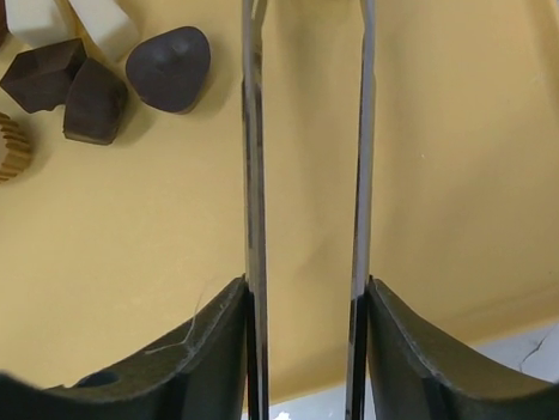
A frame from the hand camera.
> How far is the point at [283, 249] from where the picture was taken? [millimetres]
Around 195 mm.
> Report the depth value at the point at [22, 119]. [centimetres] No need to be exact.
Its depth is about 21 cm.
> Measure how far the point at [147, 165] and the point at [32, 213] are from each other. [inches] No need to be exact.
They're about 2 in apart.
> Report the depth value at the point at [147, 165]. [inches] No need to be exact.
It's roughly 8 in from the lens.
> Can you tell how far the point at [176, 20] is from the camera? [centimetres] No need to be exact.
Its depth is about 20 cm.
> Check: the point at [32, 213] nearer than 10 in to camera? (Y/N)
Y
